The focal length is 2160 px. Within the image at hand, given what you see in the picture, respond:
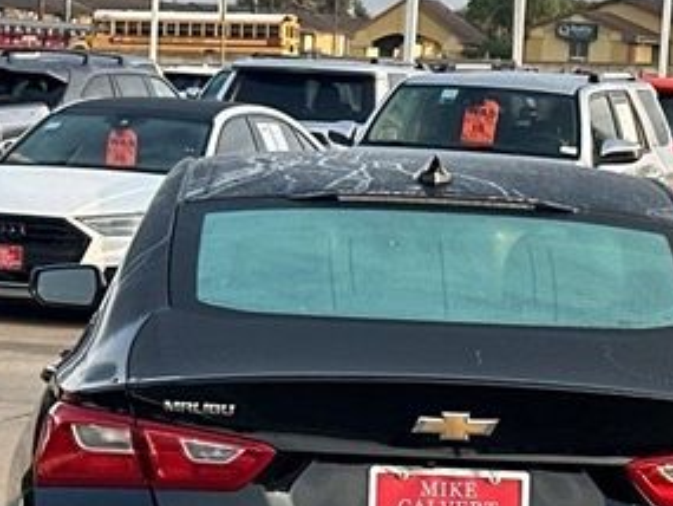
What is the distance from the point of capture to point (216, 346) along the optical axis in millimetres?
4596

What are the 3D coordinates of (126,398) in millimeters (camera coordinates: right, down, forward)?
(-435, 301, 4490)

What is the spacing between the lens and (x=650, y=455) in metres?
4.40

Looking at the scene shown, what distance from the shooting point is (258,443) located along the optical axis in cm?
437

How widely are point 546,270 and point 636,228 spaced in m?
0.37

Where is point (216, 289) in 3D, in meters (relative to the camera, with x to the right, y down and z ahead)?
(-0.27, 0.08, 4.93)

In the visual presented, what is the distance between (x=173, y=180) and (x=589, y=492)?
175 centimetres

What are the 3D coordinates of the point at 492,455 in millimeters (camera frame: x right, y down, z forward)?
(314, 407, 4346)

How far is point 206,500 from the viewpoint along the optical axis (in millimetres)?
4379

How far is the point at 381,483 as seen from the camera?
4357mm

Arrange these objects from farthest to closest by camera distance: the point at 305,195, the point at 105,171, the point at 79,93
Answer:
the point at 79,93, the point at 105,171, the point at 305,195

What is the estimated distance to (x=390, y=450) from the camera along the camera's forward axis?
4355mm

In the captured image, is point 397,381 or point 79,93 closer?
point 397,381

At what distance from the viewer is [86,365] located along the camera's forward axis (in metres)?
4.75

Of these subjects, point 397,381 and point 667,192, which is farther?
point 667,192

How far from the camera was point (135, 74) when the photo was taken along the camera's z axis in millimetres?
20572

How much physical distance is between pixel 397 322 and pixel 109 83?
15.6 metres

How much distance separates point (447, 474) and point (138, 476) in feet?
2.08

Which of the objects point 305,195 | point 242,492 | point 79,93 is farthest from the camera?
point 79,93

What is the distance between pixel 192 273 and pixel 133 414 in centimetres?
62

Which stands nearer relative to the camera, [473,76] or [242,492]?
[242,492]

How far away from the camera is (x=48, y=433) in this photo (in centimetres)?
462

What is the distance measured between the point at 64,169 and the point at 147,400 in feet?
35.8
